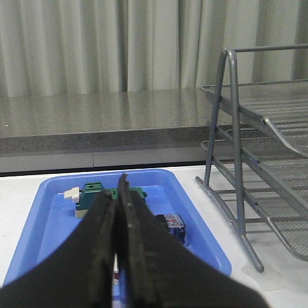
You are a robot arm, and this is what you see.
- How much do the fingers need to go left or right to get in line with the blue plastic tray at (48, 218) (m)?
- 0.109 m left.
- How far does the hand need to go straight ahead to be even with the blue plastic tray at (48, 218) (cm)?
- Estimated 36.0 cm.
